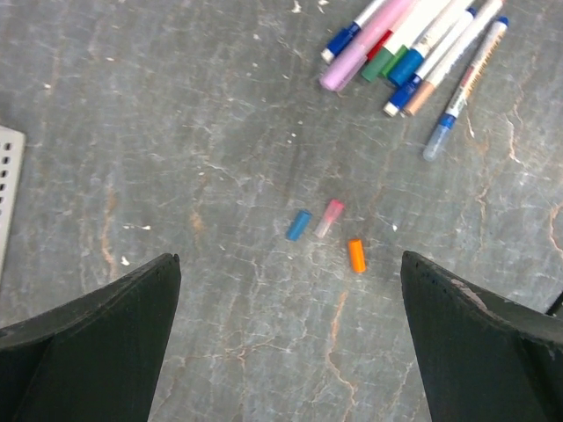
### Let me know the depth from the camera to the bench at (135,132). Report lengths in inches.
The depth is 15.7in.

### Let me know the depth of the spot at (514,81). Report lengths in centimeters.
Close to 32.8cm.

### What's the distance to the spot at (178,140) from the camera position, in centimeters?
Roughly 39.2cm.

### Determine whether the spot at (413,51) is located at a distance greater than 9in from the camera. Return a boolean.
true

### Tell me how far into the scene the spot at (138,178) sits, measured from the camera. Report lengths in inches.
It's about 16.0in away.

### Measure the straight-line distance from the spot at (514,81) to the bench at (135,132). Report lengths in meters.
approx 0.367m

